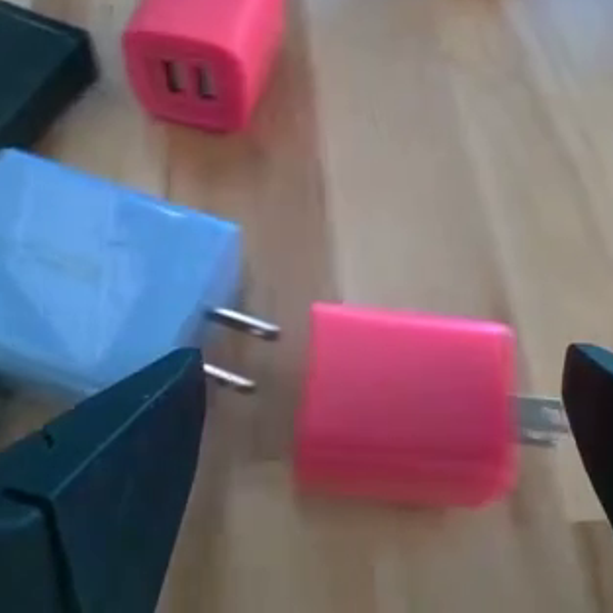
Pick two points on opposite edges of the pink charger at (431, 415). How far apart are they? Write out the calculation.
True span: about 3.8 cm
Edges: (422, 505), (443, 316)
Span in the image = sqrt((443 - 422)^2 + (505 - 316)^2) = 190 px
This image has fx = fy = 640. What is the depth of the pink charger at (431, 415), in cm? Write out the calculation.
Depth = focal length * true span / span in the image = 640 * 3.8 / 190 = 12.8 cm
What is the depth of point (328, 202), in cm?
17.5
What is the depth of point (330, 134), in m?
0.187
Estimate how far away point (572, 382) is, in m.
0.103
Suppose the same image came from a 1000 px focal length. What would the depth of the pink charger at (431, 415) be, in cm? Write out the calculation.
Depth = focal length * true span / span in the image = 1000 * 3.8 / 190 = 20.0 cm
